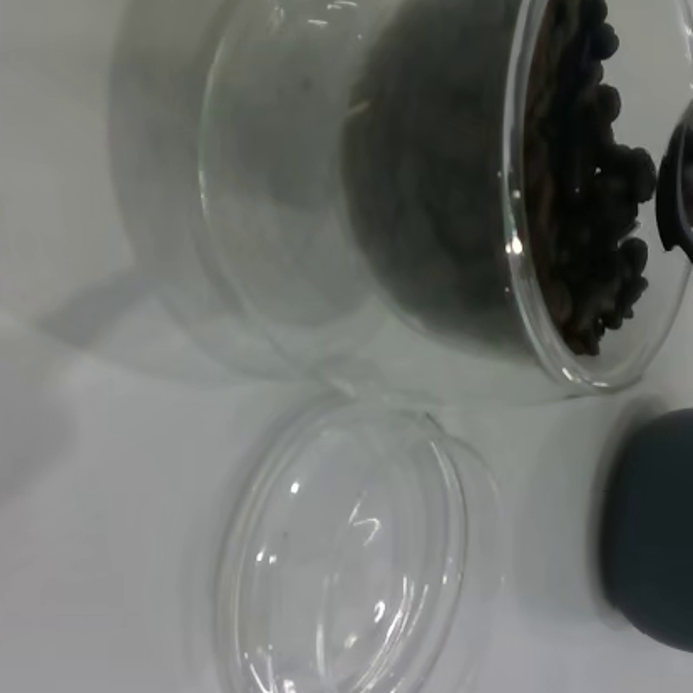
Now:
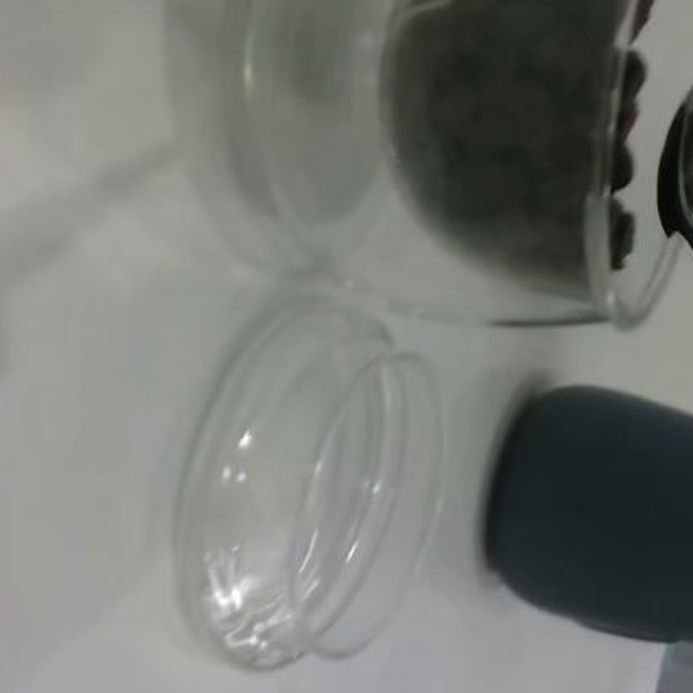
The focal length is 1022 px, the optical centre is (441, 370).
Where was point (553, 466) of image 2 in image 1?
[659, 499]
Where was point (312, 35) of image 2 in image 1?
[277, 143]
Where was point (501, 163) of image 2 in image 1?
[432, 253]
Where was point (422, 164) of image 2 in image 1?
[374, 260]
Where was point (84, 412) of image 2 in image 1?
[84, 551]
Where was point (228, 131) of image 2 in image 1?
[197, 256]
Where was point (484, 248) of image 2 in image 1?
[448, 332]
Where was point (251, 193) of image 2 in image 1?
[236, 307]
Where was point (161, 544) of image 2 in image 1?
[198, 657]
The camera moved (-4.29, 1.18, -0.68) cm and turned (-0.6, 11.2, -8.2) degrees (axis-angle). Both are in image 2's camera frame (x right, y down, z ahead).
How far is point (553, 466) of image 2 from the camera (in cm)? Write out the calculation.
Same point in image 1: (659, 499)
Lens distortion: small
Corrected for the turn = (659, 499) rotated by (0.6, -11.2, 8.2) degrees = (437, 501)
Shift in x = 437 - 553 = -116 px
Pixels from centre = 437 - 441 = -4 px
Depth = (focal length · move right - pixels from centre · move ahead) / shift = (1022 · (-4.29) - (-4) · (-0.68)) / (-116) = (-4384.38 - 2.72) / (-116) = -4387.1 / (-116) = 37.8 cm
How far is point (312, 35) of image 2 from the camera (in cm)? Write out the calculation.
Same point in image 1: (277, 143)
Lens distortion: small
Corrected for the turn = (277, 143) rotated by (0.6, -11.2, 8.2) degrees = (100, 83)
Shift in x = 100 - 312 = -212 px
Pixels from centre = 100 - 441 = -341 px
Depth = (focal length · move right - pixels from centre · move ahead) / shift = (1022 · (-4.29) - (-341) · (-0.68)) / (-212) = (-4384.38 - 231.88) / (-212) = -4616.26 / (-212) = 21.8 cm
